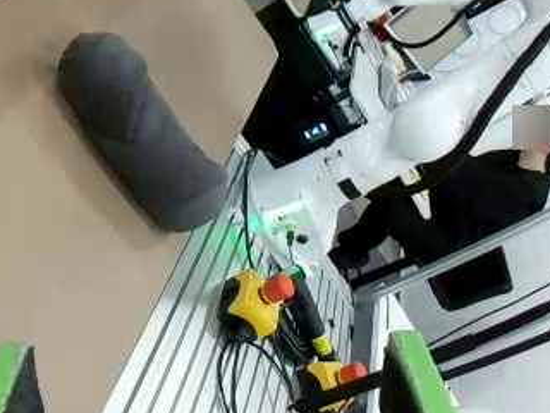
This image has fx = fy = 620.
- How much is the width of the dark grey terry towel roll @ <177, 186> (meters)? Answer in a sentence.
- I'd say 0.075 metres.
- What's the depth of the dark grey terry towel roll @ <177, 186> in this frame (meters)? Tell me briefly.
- Estimated at 0.570 metres.
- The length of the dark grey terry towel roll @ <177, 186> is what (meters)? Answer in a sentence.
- I'd put the dark grey terry towel roll @ <177, 186> at 0.208 metres.
